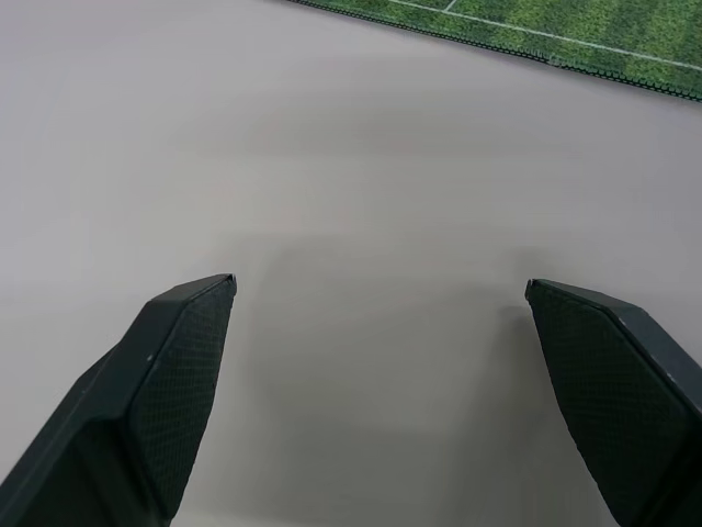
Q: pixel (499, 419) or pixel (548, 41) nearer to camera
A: Pixel (499, 419)
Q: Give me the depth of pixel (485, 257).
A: Around 11.2 cm
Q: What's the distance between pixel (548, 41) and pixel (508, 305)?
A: Around 11.3 cm
